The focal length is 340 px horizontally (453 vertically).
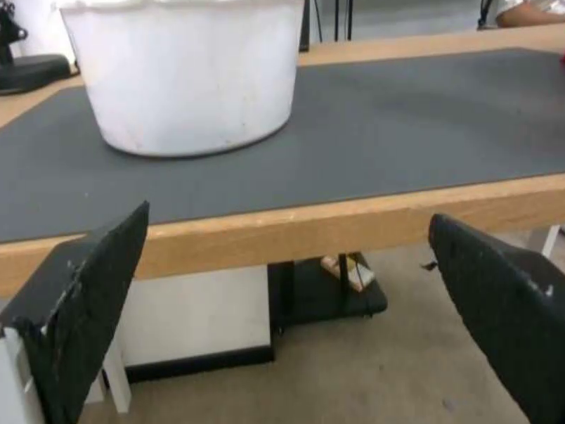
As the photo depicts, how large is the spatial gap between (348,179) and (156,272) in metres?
0.154

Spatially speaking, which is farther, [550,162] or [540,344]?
[550,162]

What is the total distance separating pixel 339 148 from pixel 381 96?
0.151 m

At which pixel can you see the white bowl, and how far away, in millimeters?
(185,67), 260 millimeters

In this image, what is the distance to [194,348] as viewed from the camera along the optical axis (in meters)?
1.120

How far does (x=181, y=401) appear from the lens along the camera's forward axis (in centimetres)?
105.2

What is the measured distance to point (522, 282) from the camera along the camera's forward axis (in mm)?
86

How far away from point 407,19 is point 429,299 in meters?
2.258

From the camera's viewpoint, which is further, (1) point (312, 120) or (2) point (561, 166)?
(1) point (312, 120)

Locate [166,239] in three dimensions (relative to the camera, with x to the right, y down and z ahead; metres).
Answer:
(-0.079, 0.014, 0.228)

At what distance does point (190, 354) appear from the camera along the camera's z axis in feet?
3.693

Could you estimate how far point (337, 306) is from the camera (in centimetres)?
126.6

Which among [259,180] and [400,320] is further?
[400,320]

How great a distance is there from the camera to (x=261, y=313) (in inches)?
43.99

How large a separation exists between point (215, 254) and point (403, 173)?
15.4 centimetres

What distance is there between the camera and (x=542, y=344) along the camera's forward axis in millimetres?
81

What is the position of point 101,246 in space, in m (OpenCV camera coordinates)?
(-0.051, 0.007, 0.093)

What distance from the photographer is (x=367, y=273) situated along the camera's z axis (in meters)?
1.353
